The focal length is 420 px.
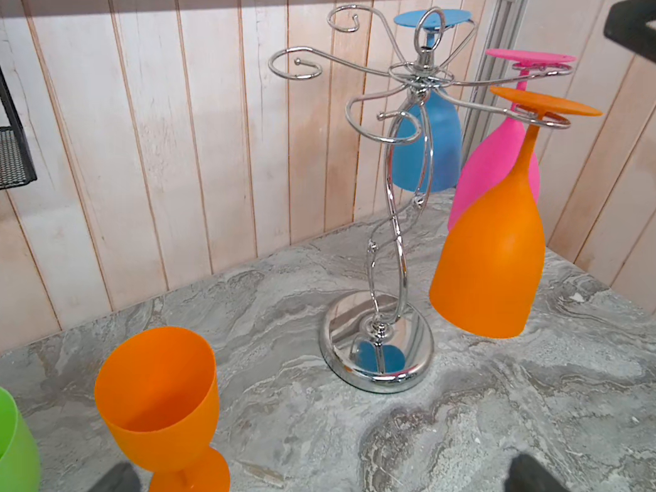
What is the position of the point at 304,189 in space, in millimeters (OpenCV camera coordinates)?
(-40, -86, 693)

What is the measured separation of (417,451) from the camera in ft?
1.474

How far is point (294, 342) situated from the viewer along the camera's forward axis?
1.789ft

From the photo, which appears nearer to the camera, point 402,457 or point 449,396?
point 402,457

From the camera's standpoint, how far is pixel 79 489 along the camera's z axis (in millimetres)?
396

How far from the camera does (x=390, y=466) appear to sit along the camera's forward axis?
0.436 metres

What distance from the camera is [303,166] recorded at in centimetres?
67.1

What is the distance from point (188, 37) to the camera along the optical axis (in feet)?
1.587

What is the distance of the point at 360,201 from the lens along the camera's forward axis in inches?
30.84

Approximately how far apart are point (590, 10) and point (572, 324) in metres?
0.452

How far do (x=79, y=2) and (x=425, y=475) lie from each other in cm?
56.1

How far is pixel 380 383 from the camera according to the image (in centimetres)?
49.5

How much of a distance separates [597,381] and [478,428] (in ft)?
0.607

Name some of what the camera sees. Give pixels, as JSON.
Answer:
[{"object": "wine glass rack", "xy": [341, 338]}]

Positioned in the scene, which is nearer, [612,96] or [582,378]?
[582,378]

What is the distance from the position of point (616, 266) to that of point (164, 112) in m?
0.751

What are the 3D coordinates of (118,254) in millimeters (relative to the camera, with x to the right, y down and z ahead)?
(-278, 10, 557)

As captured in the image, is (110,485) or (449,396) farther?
(449,396)
